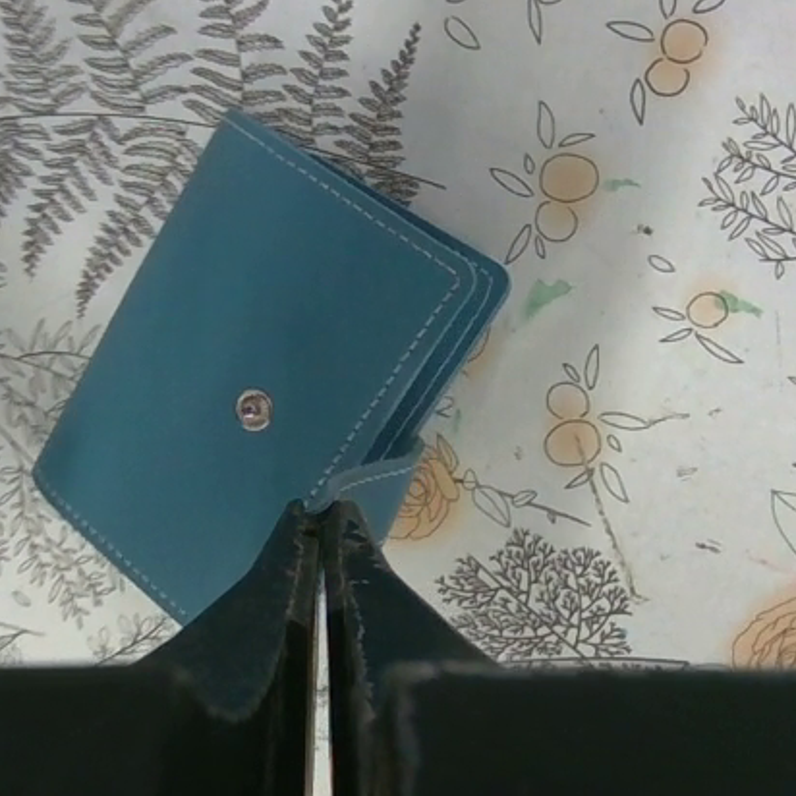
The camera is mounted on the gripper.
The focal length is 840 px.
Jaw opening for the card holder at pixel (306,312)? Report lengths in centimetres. 7.8
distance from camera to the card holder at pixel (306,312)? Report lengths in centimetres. 18.0
